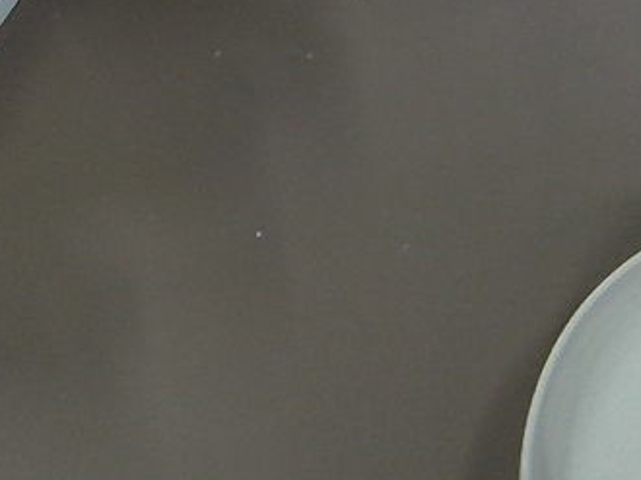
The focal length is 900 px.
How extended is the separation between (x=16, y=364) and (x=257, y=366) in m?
0.096

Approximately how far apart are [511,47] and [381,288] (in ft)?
0.377

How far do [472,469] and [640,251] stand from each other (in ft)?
0.344

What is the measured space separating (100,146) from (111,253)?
45 mm

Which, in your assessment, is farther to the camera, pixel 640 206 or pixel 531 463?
pixel 640 206

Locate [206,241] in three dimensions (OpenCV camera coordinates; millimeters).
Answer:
(-46, 1, 366)

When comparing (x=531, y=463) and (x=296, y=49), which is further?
(x=296, y=49)

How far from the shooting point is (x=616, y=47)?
37.8cm

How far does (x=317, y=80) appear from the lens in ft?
1.225

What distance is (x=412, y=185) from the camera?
370 mm

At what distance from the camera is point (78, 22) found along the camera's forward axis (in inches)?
14.73

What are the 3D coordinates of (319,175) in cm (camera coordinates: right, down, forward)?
(0.0, -2.6, 36.9)

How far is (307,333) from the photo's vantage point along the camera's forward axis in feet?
1.192

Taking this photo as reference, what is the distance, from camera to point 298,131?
37.1 centimetres

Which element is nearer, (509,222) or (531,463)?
(531,463)

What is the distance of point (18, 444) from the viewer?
1.169 ft

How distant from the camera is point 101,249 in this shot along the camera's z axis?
1.196ft

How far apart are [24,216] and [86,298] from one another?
0.140ft

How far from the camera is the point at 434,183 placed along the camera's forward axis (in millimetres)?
370

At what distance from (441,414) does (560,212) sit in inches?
3.70

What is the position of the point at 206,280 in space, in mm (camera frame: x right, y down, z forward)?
(-46, 16, 364)
